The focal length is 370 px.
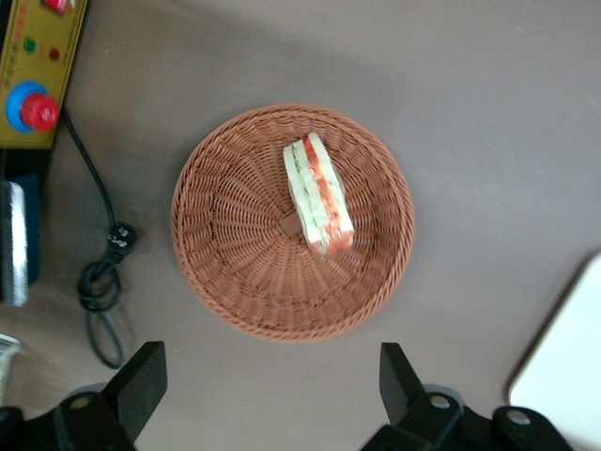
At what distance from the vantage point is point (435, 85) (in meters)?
0.443

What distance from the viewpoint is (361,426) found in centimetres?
54.8

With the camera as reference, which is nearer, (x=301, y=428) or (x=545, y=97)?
(x=545, y=97)

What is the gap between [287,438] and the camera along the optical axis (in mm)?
559

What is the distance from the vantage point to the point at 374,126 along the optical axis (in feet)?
1.498

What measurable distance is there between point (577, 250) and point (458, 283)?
0.157m

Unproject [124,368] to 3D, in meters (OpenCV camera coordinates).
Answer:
(-0.060, 0.047, 0.123)

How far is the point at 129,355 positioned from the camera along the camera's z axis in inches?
21.46

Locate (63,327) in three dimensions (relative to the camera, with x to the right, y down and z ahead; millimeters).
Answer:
(-359, 145, 542)

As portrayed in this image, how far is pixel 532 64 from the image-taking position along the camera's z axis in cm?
43.2

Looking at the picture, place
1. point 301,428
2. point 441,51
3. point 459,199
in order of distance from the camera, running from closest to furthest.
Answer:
point 441,51
point 459,199
point 301,428

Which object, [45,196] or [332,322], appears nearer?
[332,322]

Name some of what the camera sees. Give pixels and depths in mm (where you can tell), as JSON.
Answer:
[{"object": "sandwich", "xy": [318, 193], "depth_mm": 381}, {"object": "basket", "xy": [226, 244], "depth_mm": 487}, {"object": "black cable", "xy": [99, 283]}]

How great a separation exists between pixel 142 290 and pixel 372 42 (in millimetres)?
452

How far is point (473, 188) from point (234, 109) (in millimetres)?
322

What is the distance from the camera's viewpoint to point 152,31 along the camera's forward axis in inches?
17.66

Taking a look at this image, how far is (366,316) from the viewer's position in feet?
1.478

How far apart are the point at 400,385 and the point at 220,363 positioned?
475 millimetres
